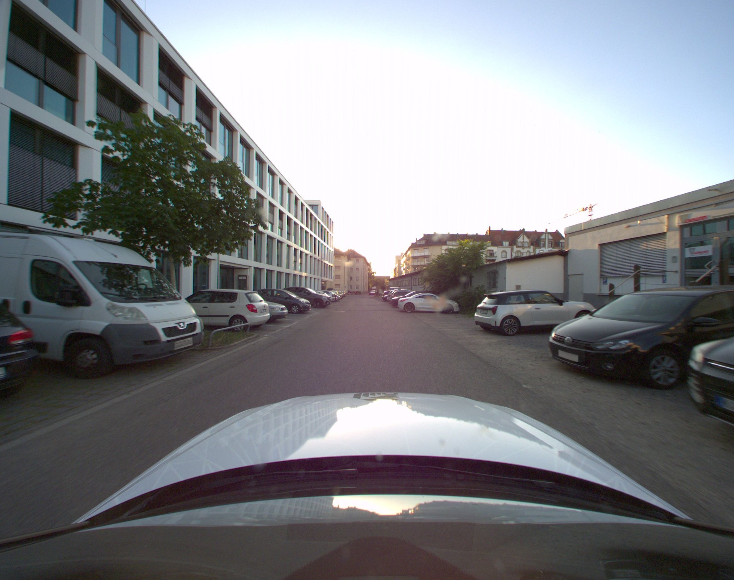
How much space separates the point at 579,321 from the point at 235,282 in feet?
79.9

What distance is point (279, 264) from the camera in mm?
32270

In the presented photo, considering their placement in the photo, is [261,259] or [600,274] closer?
[600,274]

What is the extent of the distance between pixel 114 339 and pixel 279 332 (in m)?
5.31

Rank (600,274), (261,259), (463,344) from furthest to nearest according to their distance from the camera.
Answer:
(261,259) → (600,274) → (463,344)

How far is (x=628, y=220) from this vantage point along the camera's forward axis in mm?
12517

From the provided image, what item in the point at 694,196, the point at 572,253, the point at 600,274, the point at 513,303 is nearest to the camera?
the point at 513,303

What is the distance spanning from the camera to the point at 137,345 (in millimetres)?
4786

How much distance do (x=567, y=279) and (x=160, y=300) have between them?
1880cm

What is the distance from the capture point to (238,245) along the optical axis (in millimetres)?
9183

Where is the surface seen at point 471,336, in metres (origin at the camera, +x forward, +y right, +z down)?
(8.73, 3.17, 1.50)

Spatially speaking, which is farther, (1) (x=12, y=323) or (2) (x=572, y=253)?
(2) (x=572, y=253)

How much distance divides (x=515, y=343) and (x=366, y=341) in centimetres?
411

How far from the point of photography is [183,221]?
7819 millimetres

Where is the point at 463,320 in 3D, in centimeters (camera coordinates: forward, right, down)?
(1347, 447, 155)

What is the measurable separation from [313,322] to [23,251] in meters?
8.92

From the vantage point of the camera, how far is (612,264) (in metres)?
13.3

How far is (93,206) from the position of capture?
6.04 meters

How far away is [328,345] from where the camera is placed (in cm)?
741

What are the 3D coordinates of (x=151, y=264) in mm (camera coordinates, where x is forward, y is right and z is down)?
(6493, -5229, -560)

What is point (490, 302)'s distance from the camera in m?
9.50

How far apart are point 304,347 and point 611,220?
15431 mm
